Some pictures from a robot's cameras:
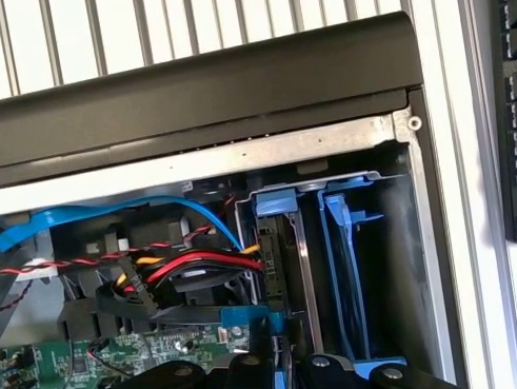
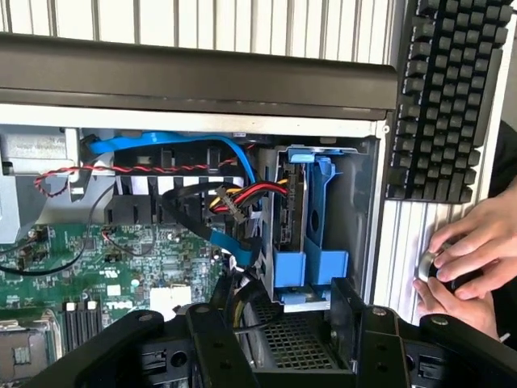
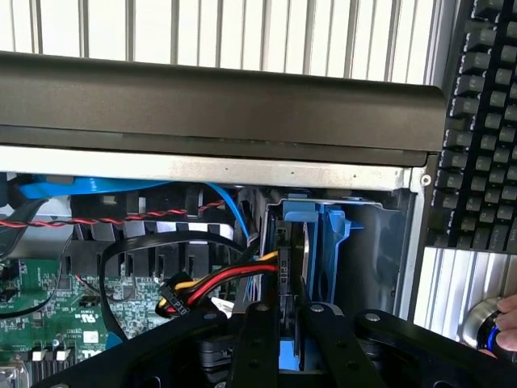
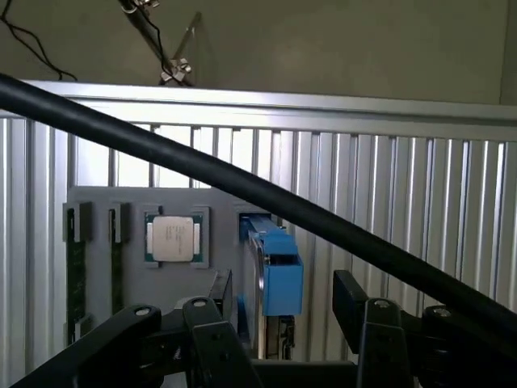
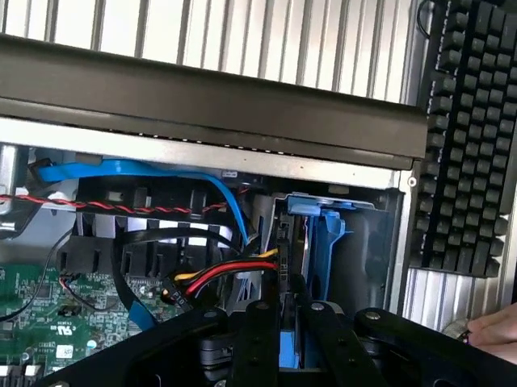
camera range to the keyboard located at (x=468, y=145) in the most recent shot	32.5 cm.
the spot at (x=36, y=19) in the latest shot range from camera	28.8 cm.
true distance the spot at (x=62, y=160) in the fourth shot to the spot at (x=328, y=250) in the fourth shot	27.8 cm.
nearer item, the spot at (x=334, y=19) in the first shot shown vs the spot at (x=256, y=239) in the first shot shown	The spot at (x=256, y=239) in the first shot shown.
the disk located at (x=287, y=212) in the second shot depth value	22.5 cm.
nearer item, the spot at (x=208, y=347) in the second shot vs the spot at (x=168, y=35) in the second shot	The spot at (x=208, y=347) in the second shot.
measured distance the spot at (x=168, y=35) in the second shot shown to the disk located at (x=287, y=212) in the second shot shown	23.8 cm.
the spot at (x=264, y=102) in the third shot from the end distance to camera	13.1 cm.
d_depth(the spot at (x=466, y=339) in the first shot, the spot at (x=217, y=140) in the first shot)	15.7 cm.
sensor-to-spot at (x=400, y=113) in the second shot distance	36.5 cm.
